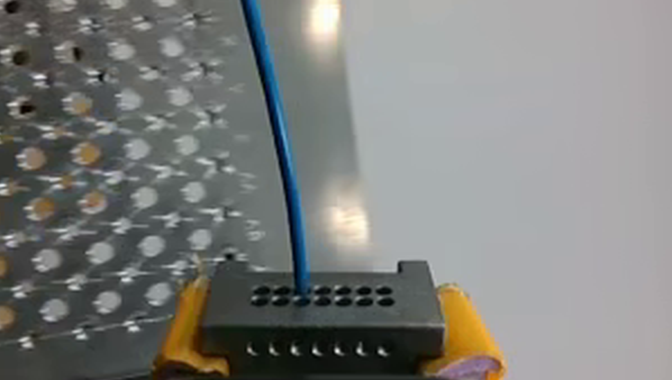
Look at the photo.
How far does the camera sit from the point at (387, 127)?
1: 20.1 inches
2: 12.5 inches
2

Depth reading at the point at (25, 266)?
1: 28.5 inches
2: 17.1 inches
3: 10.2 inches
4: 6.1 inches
3

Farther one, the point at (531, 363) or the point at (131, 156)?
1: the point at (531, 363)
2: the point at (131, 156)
1

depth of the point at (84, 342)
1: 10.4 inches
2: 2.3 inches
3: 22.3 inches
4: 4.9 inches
1

